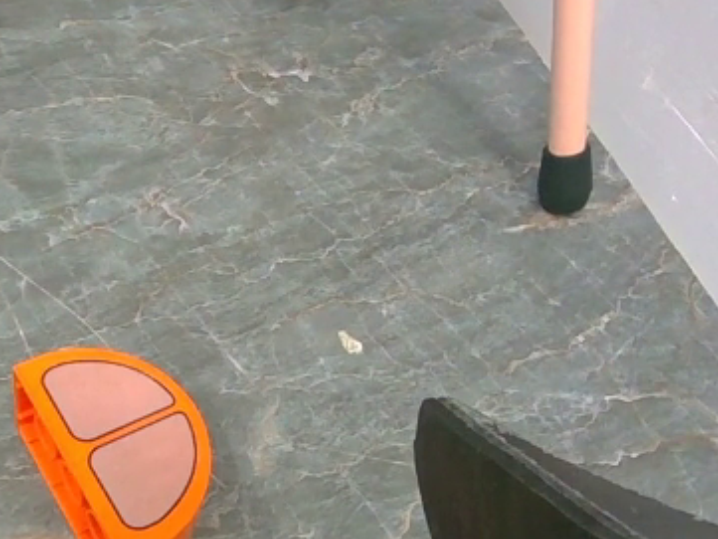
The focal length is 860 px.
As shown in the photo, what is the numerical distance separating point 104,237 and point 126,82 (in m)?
0.09

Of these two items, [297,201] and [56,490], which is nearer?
[56,490]

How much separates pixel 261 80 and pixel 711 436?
221 mm

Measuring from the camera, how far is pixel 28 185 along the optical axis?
0.991 ft

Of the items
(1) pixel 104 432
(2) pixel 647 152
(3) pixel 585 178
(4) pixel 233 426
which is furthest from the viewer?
(2) pixel 647 152

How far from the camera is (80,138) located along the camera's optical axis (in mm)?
326

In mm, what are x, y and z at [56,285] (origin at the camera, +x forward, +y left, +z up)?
(275, 101, -5)

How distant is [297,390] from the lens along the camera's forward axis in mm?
274

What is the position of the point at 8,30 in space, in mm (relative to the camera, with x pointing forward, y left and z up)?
(360, 153, 106)

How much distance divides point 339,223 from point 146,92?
0.10 meters

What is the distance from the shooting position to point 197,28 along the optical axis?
395 millimetres

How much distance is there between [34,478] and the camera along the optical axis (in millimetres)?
227

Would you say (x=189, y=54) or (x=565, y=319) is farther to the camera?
(x=189, y=54)

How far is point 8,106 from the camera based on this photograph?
0.33 metres

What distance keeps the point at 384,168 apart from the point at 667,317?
0.12m

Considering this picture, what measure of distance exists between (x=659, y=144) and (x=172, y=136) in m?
0.21

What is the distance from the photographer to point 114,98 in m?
0.35

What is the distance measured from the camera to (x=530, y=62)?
17.51 inches

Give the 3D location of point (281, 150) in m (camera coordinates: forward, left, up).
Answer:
(0.352, 0.032, 0.048)

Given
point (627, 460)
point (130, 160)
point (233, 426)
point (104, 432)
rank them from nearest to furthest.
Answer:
1. point (104, 432)
2. point (233, 426)
3. point (627, 460)
4. point (130, 160)

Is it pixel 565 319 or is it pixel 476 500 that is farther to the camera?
pixel 565 319

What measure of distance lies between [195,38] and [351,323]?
168mm

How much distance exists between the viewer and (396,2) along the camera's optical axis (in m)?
0.45
